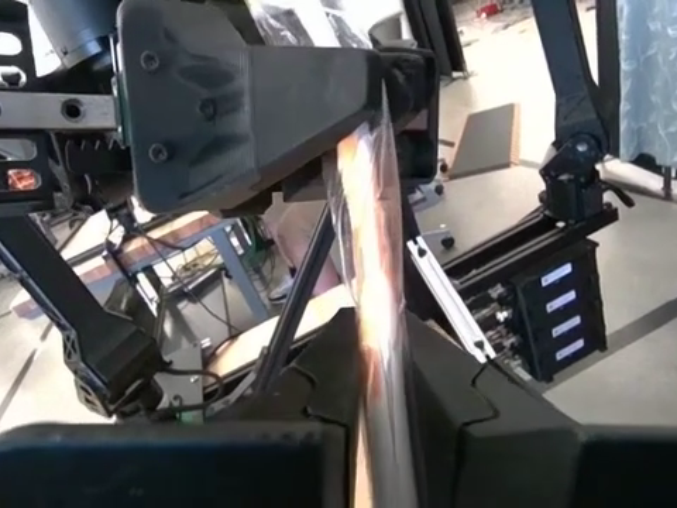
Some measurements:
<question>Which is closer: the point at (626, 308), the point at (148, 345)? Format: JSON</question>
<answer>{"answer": "point at (148, 345)"}</answer>
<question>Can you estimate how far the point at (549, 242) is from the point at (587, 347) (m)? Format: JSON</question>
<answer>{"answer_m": 0.178}</answer>
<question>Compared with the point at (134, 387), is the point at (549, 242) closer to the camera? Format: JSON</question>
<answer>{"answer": false}</answer>
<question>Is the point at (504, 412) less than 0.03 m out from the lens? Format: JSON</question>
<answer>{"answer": false}</answer>
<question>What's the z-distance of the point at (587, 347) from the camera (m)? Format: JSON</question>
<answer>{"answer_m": 0.644}</answer>
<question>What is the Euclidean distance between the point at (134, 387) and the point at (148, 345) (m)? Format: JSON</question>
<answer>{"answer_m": 0.048}</answer>
